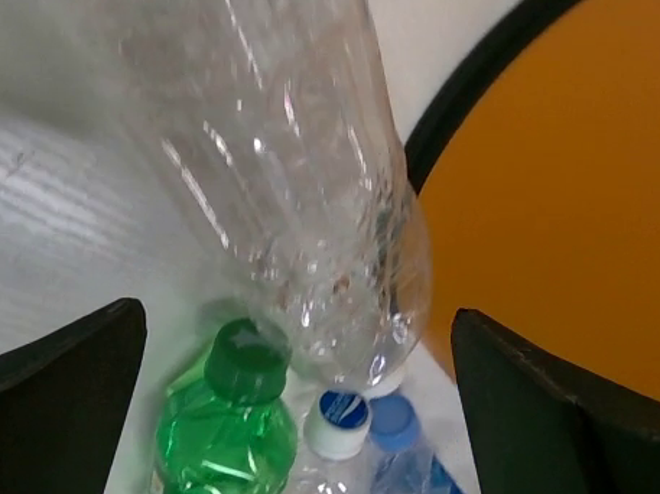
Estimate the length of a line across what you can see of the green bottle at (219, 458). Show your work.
Real size ≈ 5.8 cm
Edge pixels: (157, 439), (285, 479)
Size in the image = √((285 - 157)² + (479 - 439)²) = 134 px
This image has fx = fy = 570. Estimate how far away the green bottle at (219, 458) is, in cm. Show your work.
Distance from the camera = focal length · real size / size in the image = 570 · 5.8 / 134 = 24.7 cm
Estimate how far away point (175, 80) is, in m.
0.158
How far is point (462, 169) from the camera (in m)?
0.207
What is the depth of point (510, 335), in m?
0.116
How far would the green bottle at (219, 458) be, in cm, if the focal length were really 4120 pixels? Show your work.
Distance from the camera = focal length · real size / size in the image = 4120 · 5.8 / 134 = 178.3 cm
